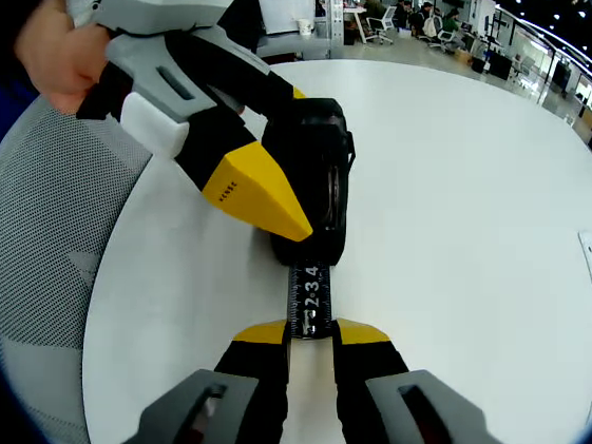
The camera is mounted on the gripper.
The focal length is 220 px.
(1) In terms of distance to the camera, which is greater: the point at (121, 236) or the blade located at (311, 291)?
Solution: The point at (121, 236).
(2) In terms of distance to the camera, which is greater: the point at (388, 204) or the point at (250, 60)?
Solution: The point at (388, 204).
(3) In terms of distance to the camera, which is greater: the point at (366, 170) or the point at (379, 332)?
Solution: The point at (366, 170).
